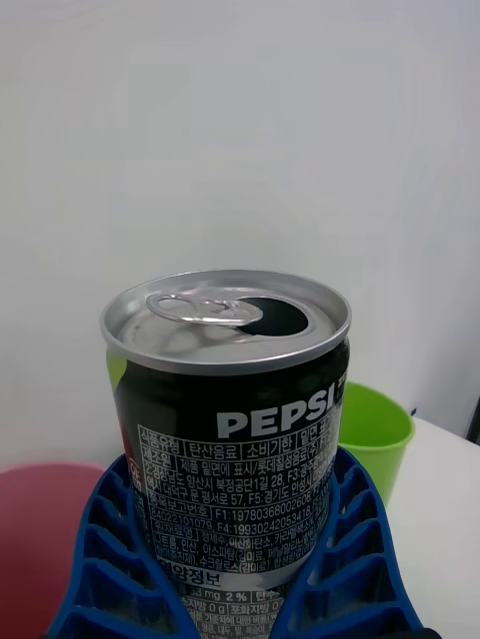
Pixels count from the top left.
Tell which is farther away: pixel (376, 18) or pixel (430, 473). Pixel (430, 473)
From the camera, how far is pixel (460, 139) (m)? 0.656 m
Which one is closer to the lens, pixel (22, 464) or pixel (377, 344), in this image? Pixel (22, 464)
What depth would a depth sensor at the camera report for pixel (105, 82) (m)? 0.272 m
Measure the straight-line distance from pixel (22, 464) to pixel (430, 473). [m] 0.688 m
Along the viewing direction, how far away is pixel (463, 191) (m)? 0.728 m
